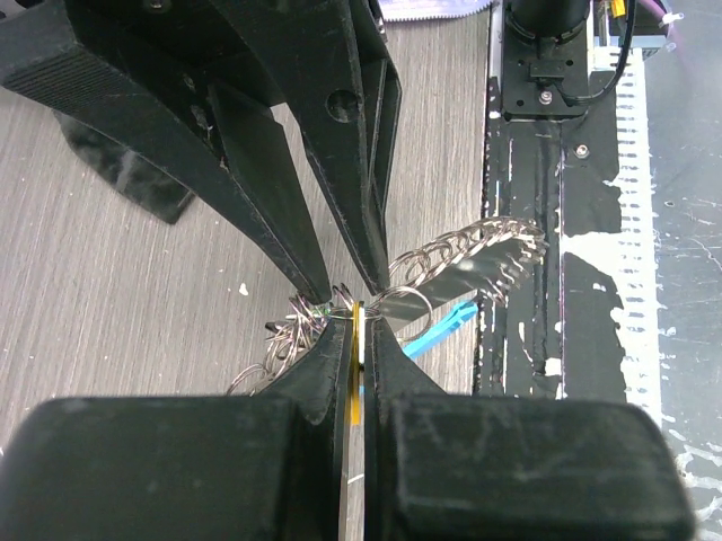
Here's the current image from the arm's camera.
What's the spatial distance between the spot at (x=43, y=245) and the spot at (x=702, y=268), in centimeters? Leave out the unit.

55.8

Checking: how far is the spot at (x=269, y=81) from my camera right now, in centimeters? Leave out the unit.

14.3

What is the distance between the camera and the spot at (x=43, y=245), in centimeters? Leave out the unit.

40.7

